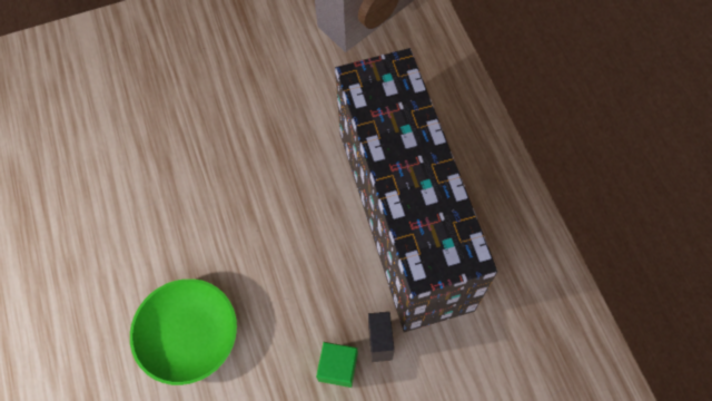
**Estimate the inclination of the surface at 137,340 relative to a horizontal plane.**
About 53 degrees

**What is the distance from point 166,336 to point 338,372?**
About 17.7 cm

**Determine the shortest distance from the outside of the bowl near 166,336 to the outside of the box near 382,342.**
About 12.5 cm

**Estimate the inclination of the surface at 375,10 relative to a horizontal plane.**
About 89 degrees

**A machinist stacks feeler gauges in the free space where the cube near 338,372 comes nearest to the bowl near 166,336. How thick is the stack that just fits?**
About 8.3 cm

